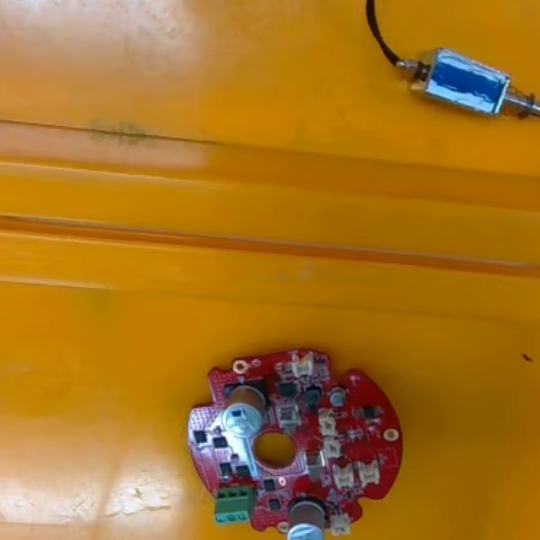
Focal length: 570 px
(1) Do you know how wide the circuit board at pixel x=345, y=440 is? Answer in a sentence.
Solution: The breadth of the circuit board at pixel x=345, y=440 is about 9.2 cm.
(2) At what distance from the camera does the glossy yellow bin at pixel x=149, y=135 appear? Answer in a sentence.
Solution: Along the camera's viewing axis, the glossy yellow bin at pixel x=149, y=135 is 20.8 cm out.
